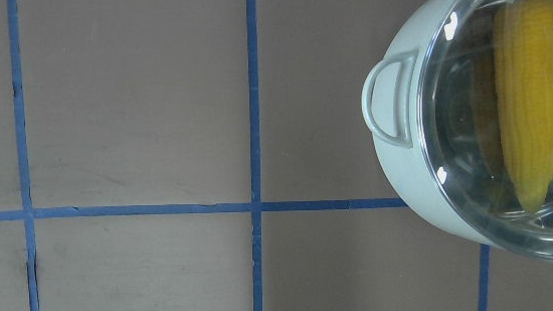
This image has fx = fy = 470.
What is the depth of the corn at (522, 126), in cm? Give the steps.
Physical span ≈ 17.6 cm
Edges: (522, 0), (522, 208)
Apparent span = 208 - 0 = 208 px
Depth = focal length · physical span / apparent span = 470 · 17.6 / 208 = 39.8 cm
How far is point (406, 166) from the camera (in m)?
0.397
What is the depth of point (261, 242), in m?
0.491
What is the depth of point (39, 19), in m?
0.467
